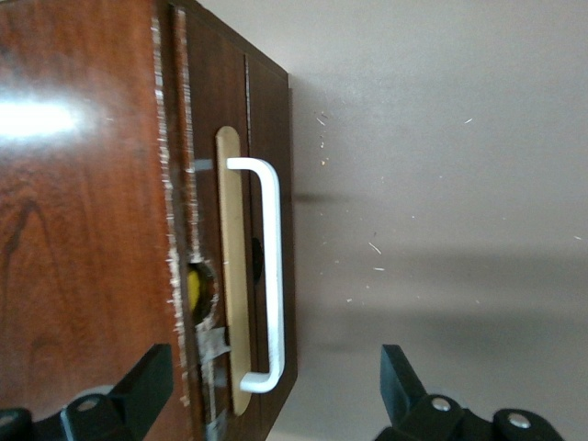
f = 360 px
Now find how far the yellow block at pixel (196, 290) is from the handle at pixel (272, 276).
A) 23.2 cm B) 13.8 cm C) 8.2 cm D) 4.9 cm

D

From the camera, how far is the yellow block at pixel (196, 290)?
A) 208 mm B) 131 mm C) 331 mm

A

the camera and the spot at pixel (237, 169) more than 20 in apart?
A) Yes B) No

B

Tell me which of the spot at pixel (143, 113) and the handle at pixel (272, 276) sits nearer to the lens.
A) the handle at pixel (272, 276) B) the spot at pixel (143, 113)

B

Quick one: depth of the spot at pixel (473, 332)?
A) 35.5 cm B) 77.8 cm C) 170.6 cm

A

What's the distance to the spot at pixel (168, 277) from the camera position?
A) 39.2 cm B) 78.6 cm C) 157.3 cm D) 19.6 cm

D

